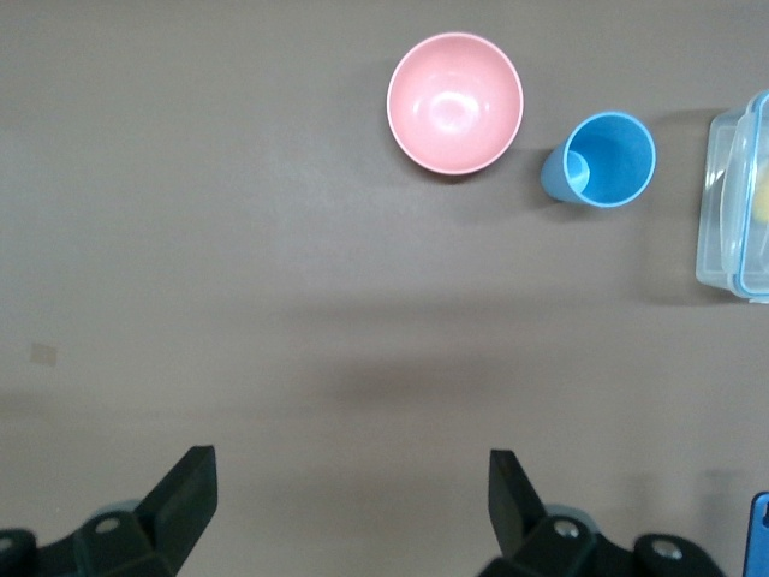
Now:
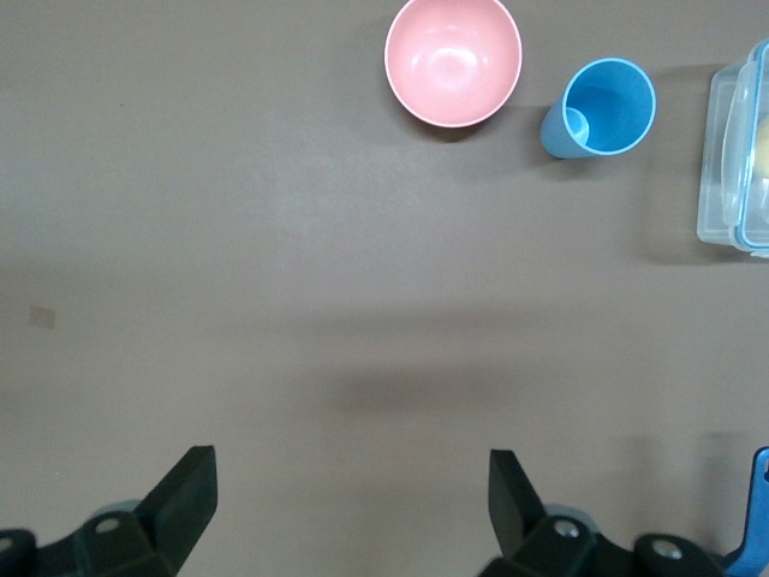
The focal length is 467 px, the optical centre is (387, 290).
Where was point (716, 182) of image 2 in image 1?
[715, 226]
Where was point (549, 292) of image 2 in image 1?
[549, 332]
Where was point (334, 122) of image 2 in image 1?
[336, 163]
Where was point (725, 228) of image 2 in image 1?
[723, 273]
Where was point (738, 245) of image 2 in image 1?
[736, 292]
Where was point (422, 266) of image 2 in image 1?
[422, 306]
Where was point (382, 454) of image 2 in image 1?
[382, 491]
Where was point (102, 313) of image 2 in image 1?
[103, 350]
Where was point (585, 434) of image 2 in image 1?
[584, 472]
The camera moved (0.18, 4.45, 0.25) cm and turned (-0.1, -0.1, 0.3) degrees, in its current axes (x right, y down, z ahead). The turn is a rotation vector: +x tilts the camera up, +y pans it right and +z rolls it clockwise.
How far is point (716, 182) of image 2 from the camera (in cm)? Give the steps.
Same point in image 1: (715, 226)
Lens distortion: small
Without the rotation = (715, 226) rotated by (0.1, 0.1, -0.3) degrees = (716, 223)
Parallax in y = 223 - 182 = 41 px
Pixels from centre = 223 - 290 = -67 px
Depth = (focal length · move down - pixels from centre · move ahead) / parallax = (467 · 4.45 - (-67) · 0.25) / 41 = (2078.15 - (-16.75)) / 41 = 2094.9 / 41 = 51.1 cm
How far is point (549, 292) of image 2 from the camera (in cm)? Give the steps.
Same point in image 1: (549, 332)
Lens distortion: small
Without the rotation = (549, 332) rotated by (0.1, 0.1, -0.3) degrees = (550, 330)
Parallax in y = 330 - 292 = 38 px
Pixels from centre = 330 - 290 = 40 px
Depth = (focal length · move down - pixels from centre · move ahead) / parallax = (467 · 4.45 - 40 · 0.25) / 38 = (2078.15 - 10) / 38 = 2068.15 / 38 = 54.4 cm
